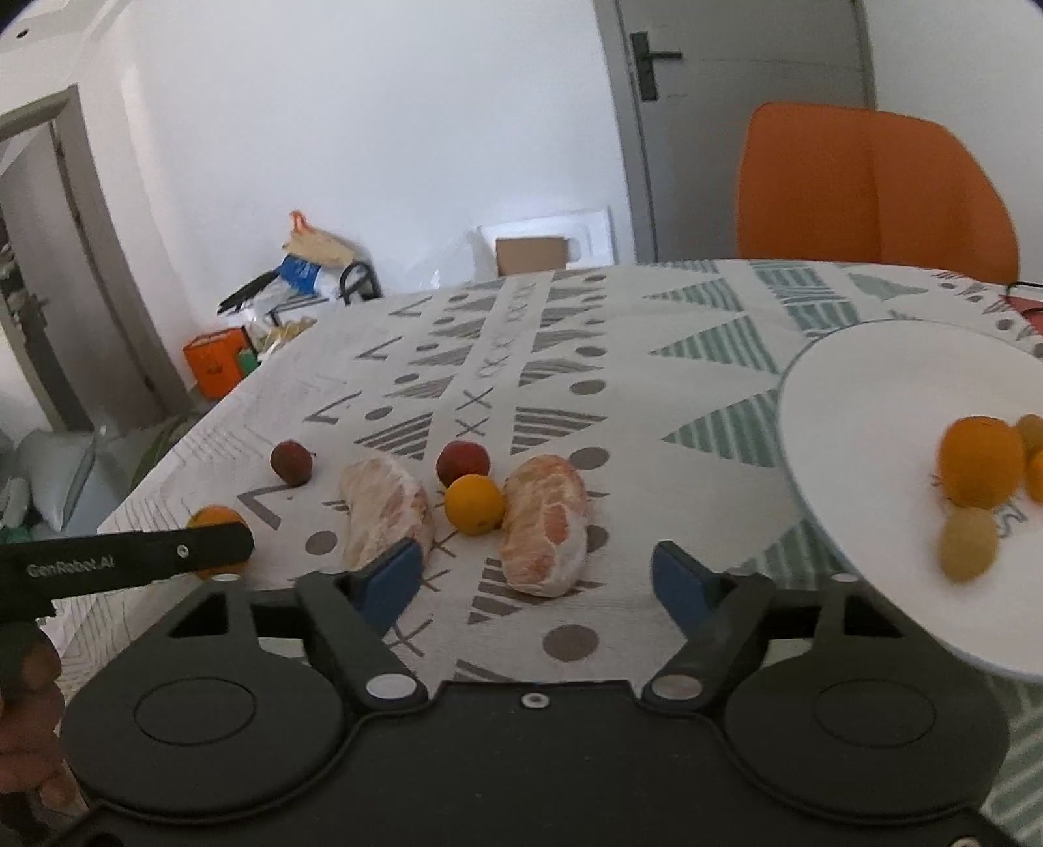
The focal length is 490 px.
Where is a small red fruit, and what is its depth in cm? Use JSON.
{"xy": [461, 460], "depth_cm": 22.0}
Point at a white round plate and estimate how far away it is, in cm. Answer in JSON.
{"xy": [867, 404], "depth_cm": 18.7}
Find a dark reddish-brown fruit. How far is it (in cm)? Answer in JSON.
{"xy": [292, 461], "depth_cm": 24.7}
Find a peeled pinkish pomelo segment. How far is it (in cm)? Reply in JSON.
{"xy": [546, 525], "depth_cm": 17.7}
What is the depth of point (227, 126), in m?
1.435
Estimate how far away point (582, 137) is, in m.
1.353
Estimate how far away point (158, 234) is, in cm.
180.7
